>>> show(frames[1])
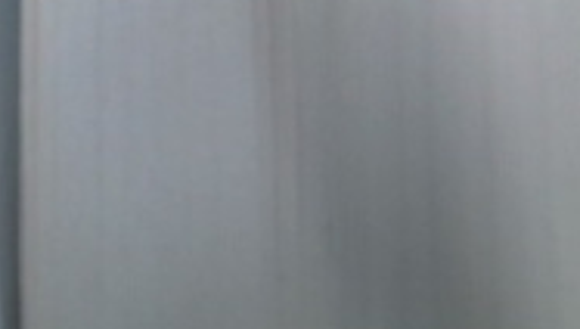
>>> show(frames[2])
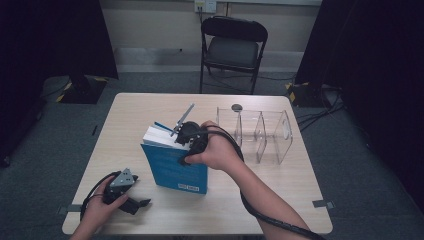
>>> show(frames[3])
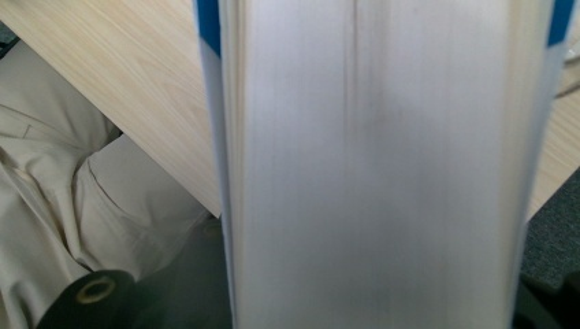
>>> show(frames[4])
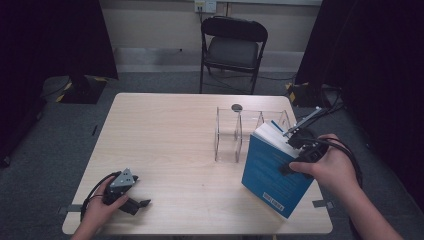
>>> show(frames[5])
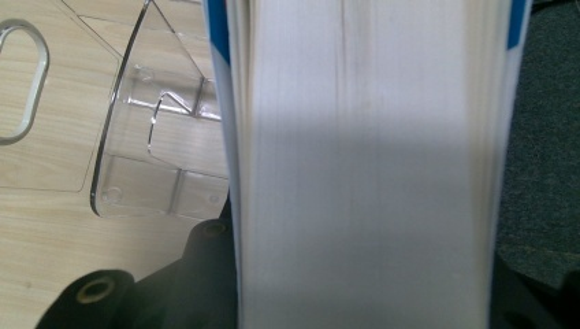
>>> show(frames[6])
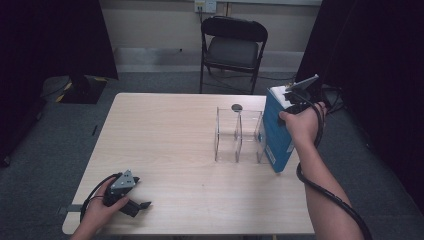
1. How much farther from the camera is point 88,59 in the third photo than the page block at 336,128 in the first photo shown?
276 mm
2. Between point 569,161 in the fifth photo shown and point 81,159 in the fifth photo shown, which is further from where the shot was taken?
point 569,161 in the fifth photo shown
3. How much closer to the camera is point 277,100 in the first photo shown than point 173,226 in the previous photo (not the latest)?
228 mm
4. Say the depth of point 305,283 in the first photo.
about 60 mm
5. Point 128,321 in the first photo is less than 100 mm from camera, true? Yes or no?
yes
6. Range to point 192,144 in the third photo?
about 323 mm
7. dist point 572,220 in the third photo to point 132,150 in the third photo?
about 1188 mm
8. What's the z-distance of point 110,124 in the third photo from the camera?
about 474 mm
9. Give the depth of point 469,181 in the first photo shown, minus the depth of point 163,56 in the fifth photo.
-251 mm
